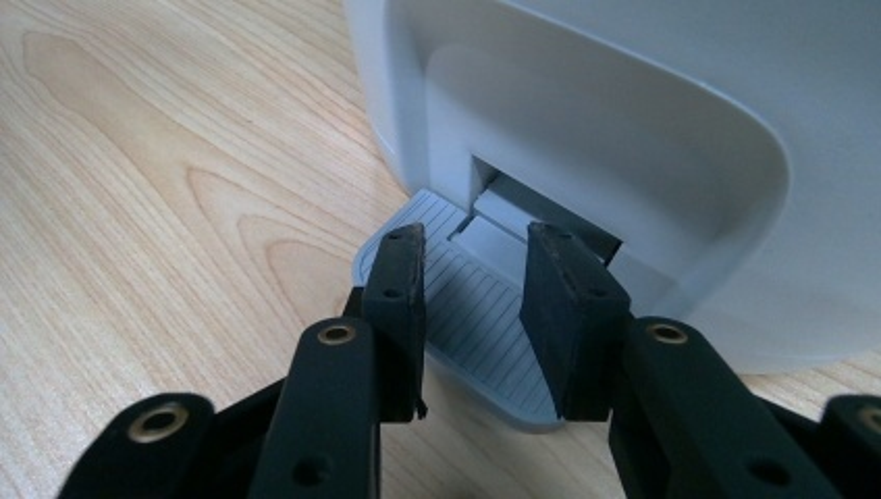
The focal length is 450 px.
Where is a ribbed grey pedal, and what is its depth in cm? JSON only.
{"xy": [478, 342], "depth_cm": 9.4}
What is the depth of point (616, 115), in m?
0.074
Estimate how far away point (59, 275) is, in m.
0.130
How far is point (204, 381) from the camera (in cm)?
11.3
